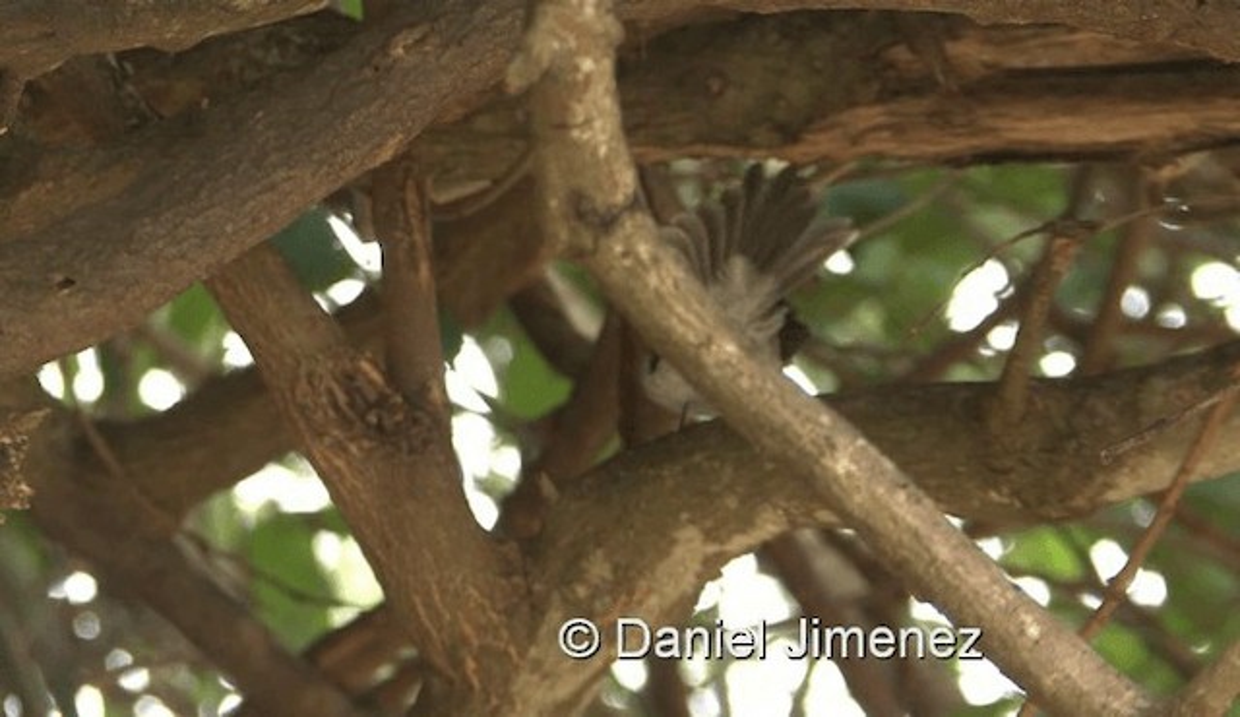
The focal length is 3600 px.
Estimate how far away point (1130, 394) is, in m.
1.52
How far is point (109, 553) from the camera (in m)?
1.88
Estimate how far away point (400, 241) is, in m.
1.59
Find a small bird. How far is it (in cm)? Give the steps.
Position in the image: (748, 266)
Edge pixels: (663, 405), (799, 179)
Size in pixels = sqrt((799 - 663)^2 + (405 - 179)^2) = 264 px
Physical size: about 12.0 cm
Depth = focal length * physical size / size in pixels = 3600 * 12.0 / 264 = 163.6 cm
